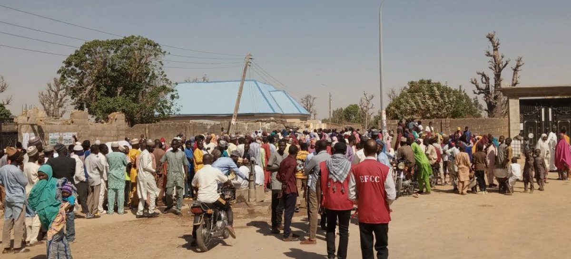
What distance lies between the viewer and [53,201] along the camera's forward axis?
764cm

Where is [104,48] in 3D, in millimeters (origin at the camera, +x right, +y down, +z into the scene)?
(-11931, -5331, 31484)

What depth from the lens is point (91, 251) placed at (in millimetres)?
8453

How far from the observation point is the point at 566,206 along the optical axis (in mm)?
11133

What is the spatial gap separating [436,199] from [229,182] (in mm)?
6311

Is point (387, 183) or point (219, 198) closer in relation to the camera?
point (387, 183)

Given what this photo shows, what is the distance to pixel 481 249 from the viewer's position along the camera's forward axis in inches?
305

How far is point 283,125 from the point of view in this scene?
32.8m

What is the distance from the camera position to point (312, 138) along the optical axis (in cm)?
1681

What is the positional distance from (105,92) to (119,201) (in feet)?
75.5

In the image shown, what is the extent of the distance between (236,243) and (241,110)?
139 feet

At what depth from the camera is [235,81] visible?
55.0 m

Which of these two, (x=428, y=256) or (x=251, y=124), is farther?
(x=251, y=124)

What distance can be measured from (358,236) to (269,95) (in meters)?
44.9

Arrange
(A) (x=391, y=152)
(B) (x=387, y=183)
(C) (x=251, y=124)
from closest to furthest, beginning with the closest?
(B) (x=387, y=183) < (A) (x=391, y=152) < (C) (x=251, y=124)

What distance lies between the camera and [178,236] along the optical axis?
9383 millimetres

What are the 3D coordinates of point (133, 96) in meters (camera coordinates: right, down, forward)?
(-10.60, -2.29, 33.31)

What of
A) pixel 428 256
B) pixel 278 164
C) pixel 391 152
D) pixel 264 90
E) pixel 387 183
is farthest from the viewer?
pixel 264 90

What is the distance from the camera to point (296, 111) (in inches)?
2103

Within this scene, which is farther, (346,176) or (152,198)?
(152,198)

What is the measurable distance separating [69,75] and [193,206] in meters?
27.4

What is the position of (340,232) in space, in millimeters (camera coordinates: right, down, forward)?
(782, 1450, 6738)

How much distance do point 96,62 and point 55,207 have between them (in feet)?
86.6
